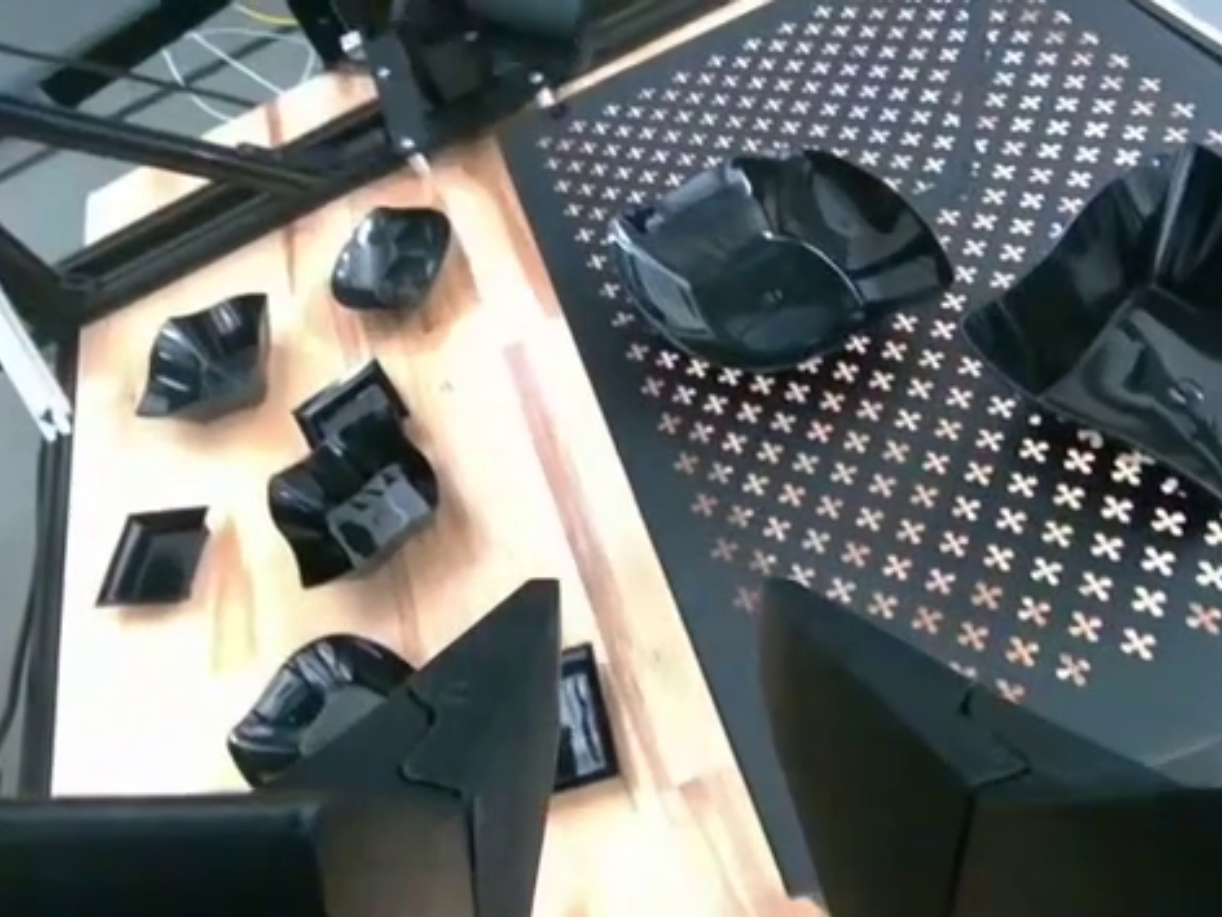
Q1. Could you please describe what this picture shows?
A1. A robot gripper's two dark jaws are seen above a wooden surface and a dark mat with a pattern of small crosses, with several glossy black dishes set out on them.

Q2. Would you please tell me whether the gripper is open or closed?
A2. It is open.

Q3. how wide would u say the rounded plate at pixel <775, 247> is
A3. Around 84 millimetres.

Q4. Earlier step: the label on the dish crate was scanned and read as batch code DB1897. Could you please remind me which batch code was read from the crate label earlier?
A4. DB1897

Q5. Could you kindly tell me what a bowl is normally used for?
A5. It is normally used for holding or serving food.

